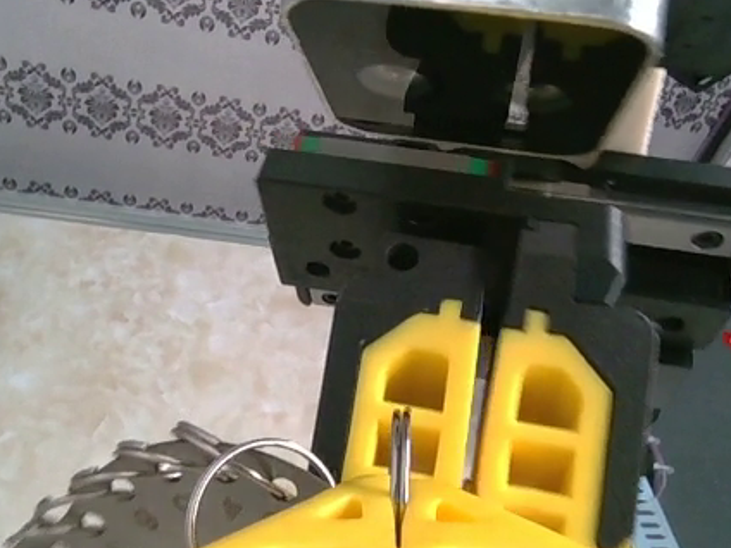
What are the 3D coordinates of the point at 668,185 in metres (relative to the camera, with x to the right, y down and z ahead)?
(0.060, -0.018, 0.132)

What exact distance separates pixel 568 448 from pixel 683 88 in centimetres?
71.1

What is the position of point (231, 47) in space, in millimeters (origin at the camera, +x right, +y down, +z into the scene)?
(-126, -214, 642)

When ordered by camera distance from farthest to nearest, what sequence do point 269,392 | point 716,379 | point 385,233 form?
point 716,379 → point 269,392 → point 385,233

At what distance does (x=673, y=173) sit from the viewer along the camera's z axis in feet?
0.433

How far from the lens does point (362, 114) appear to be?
0.401 feet

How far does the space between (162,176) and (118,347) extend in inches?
9.48

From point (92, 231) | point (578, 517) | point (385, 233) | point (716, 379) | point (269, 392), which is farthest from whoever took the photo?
point (716, 379)

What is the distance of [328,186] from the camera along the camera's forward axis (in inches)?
5.09

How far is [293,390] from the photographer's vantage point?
561 mm

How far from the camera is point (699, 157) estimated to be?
2.514ft

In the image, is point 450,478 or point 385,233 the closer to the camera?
point 450,478

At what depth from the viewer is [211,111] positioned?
2.240 ft

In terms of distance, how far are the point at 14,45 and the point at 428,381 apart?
25.28 inches

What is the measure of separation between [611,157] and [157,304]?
51.7 cm

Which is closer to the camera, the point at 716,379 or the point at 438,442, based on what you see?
the point at 438,442

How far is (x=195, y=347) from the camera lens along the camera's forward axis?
56.9cm

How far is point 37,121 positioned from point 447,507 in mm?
702

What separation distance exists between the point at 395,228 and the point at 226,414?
1.394 feet

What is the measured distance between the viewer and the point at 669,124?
73.9cm

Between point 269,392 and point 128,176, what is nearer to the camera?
point 269,392

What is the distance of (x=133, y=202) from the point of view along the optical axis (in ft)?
2.446

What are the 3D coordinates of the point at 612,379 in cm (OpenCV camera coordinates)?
(4.1, 1.8, 11.2)
